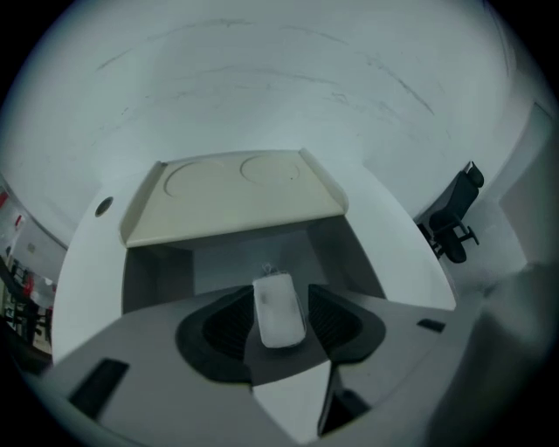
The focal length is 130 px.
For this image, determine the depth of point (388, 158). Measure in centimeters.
39.5 centimeters
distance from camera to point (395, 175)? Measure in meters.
0.490 meters
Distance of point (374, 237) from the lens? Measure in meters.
0.171 meters
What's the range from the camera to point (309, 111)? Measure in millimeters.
245 millimeters
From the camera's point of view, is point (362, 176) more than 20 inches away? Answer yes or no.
No
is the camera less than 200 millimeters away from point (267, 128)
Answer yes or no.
No
